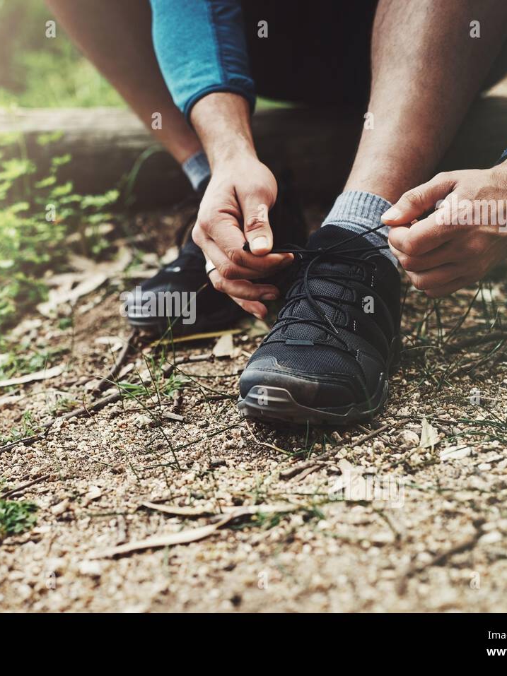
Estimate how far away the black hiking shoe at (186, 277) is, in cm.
73.4
